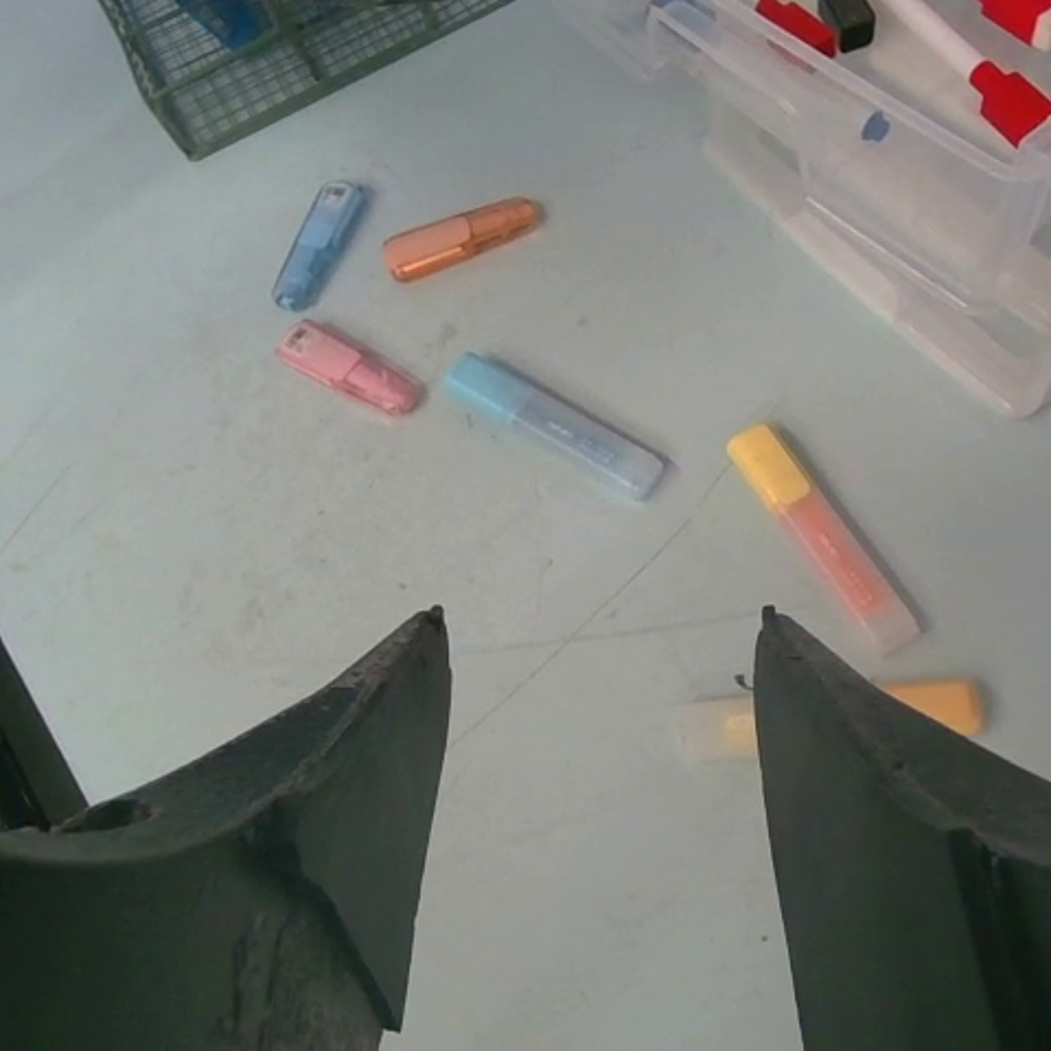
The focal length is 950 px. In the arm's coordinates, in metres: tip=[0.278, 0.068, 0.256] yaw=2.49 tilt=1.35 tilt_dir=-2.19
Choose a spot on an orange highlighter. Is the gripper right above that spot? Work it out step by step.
Orange highlighter: at (774, 471)
Spot straight below the gripper: (695, 840)
Gap right in the image ≈ 0.041 m
Gap up in the image ≈ 0.151 m
Image right, in the arm's axes = (cos(yaw), sin(yaw)) = (cos(2.49), sin(2.49)) = (-0.795, 0.606)
Image up, in the arm's axes = (-sin(yaw), cos(yaw)) = (-0.606, -0.795)
Move = gap right × image right + gap up × image up = 0.041 × (-0.795, 0.606) + 0.151 × (-0.606, -0.795) = (-0.124, -0.095) m
Target = tip + move = (0.278, 0.068) + (-0.124, -0.095) = (0.154, -0.027) m
Length of the move = √((-0.124)² + (-0.095)²) = 0.156 m
Lined up (within 0.02 m)? 0.156 ≥ 0.02, so no
